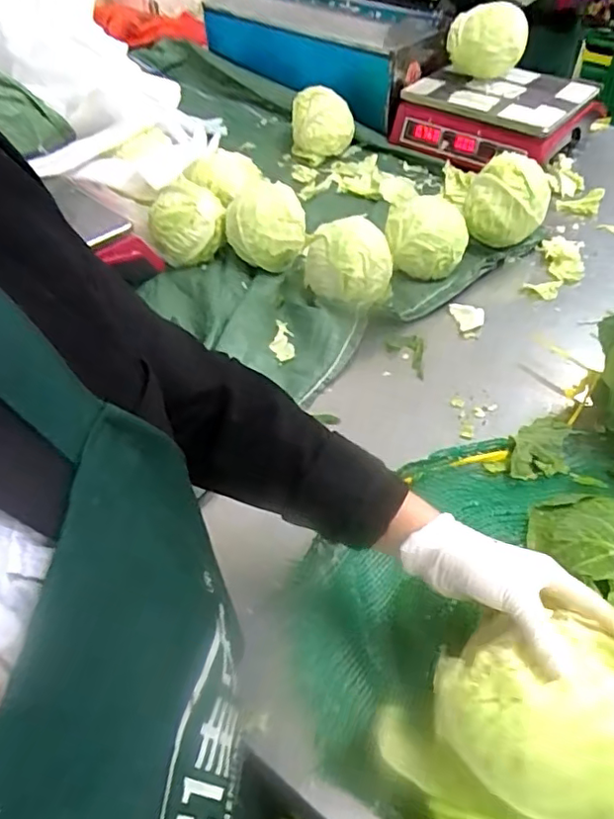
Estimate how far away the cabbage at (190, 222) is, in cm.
87.1
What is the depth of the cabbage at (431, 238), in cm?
84.8
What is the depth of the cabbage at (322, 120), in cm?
110.3
